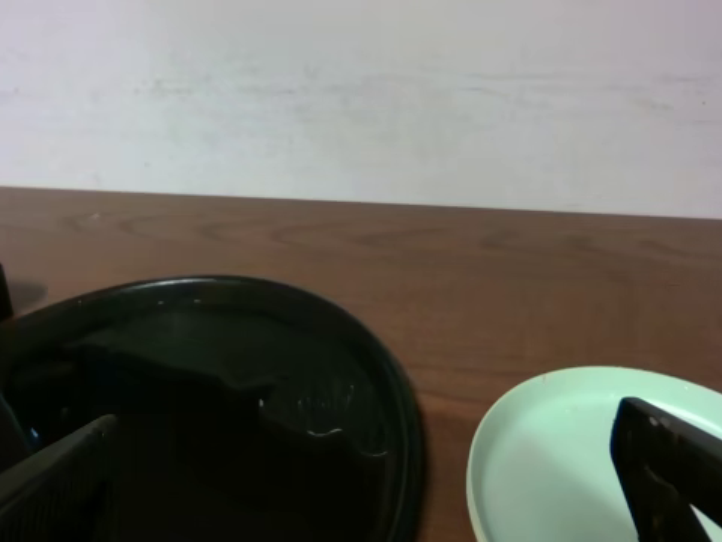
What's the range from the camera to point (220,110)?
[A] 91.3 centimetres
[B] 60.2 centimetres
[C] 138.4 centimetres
[B] 60.2 centimetres
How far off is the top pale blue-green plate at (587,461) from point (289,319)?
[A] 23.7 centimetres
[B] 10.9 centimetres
[A] 23.7 centimetres
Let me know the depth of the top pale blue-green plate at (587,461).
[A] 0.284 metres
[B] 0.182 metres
[A] 0.284 metres
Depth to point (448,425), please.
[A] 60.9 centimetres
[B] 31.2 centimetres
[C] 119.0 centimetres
[B] 31.2 centimetres
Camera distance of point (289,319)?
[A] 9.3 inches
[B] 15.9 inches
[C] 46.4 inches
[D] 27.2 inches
[B] 15.9 inches
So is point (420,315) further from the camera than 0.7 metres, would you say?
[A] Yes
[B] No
[B] No
